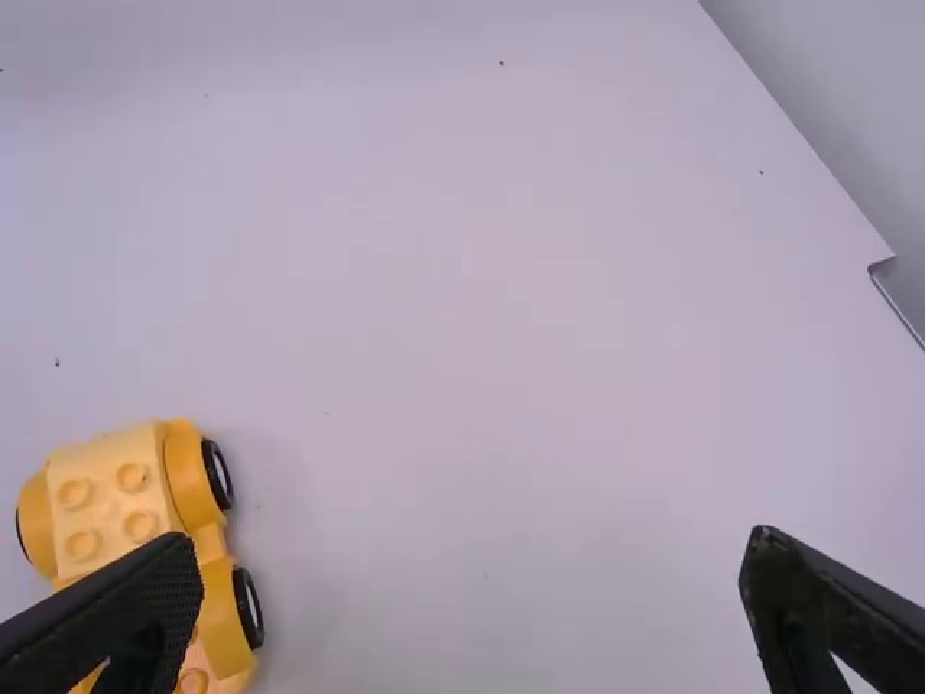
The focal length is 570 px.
Question: Do we move right or left to line up with the paler yellow block at (104, 495)?
Answer: left

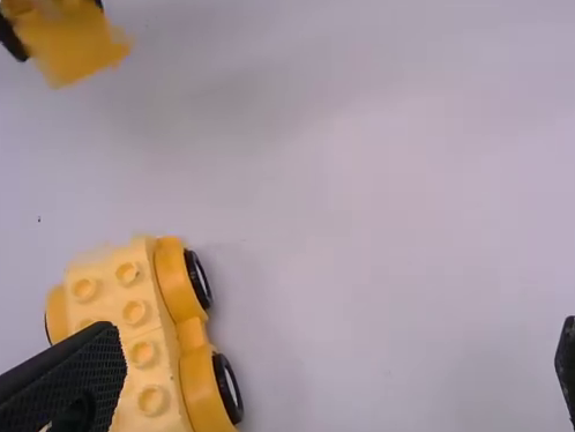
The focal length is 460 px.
Question: Do we move right or left to line up with the black wheel at (230, 392)?
Answer: left

